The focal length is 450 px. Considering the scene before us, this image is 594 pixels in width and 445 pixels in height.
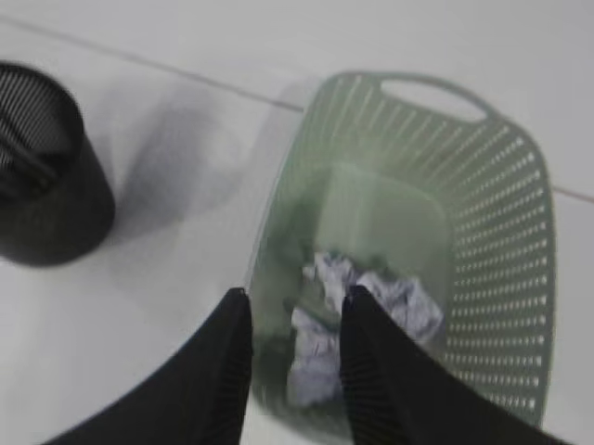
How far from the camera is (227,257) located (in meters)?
0.30

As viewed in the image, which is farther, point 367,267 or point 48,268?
point 367,267

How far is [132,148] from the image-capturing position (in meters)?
0.32

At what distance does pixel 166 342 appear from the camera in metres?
0.28

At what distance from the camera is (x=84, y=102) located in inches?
12.99

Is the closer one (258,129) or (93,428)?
(93,428)

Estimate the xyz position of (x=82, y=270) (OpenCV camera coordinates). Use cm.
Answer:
(-13.4, 4.0, 28.3)

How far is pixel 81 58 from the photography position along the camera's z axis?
1.131ft

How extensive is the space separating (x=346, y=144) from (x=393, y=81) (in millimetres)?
103

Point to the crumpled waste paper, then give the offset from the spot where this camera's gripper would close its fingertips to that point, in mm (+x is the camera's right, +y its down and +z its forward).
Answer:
(410, 308), offset (67, 35, 147)

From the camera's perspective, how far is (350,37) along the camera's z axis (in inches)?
15.96

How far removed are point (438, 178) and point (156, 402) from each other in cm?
29.8

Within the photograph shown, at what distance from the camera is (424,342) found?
12.03 inches

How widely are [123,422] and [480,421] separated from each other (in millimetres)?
50

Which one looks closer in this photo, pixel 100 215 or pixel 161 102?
pixel 100 215

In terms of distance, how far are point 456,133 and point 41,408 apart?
11.61 inches

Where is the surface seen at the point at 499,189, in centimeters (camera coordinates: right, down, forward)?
(13.2, -1.0, 30.1)

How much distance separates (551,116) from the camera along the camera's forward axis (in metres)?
0.41
